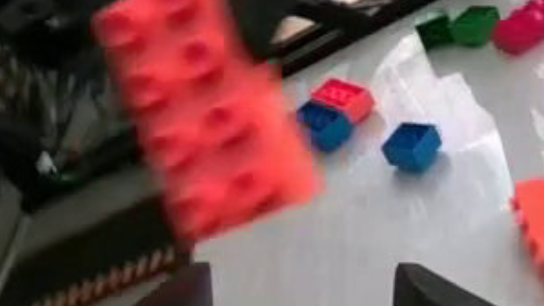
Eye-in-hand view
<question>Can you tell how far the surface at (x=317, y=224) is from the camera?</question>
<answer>0.478 m from the camera.</answer>
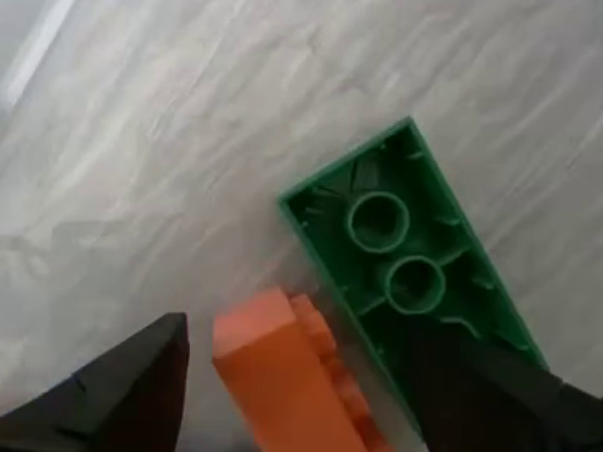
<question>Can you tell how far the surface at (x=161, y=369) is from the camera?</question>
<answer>0.082 m from the camera.</answer>
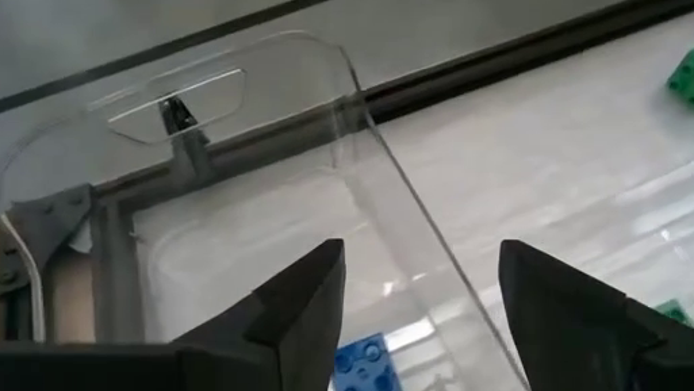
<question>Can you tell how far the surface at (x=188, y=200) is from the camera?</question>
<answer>0.316 m from the camera.</answer>
